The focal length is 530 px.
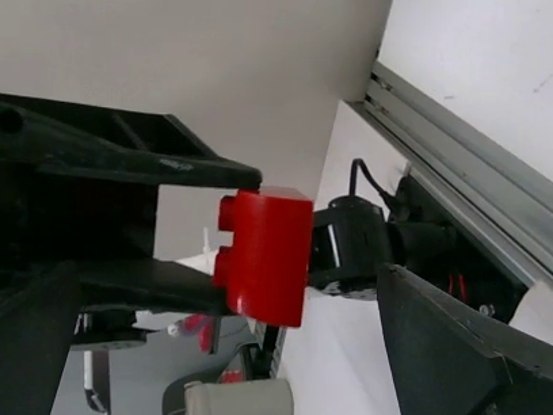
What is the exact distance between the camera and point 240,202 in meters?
0.138

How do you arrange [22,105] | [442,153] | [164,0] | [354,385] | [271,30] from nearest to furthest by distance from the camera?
[22,105] → [442,153] → [164,0] → [271,30] → [354,385]

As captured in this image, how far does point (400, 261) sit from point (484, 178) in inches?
4.31

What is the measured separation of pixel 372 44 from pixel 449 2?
0.196m

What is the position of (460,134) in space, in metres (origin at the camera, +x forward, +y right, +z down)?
(0.528, 0.179, -0.071)

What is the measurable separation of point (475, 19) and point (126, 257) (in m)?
0.421

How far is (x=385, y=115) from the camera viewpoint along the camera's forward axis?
2.223 ft

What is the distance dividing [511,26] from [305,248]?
0.409 meters

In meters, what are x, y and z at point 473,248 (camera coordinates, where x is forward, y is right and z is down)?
(0.492, 0.179, 0.038)

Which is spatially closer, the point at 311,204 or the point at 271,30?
the point at 311,204

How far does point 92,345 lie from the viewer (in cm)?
54.8

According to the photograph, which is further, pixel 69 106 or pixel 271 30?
pixel 271 30

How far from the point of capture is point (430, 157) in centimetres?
57.9

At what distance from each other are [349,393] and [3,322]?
0.703 m

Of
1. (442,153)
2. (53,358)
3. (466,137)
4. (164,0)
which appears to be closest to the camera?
(53,358)

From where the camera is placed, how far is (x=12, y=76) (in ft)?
2.013

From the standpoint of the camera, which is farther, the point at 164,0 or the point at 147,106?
the point at 147,106

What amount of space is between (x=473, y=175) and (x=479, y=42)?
4.80 inches

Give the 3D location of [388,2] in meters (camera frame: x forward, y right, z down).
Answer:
(0.693, 0.144, -0.265)

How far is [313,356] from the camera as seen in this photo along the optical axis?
2.859ft

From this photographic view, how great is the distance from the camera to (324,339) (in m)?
0.827

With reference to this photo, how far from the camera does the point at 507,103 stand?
1.511 feet

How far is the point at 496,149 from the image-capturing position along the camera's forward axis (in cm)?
47.9
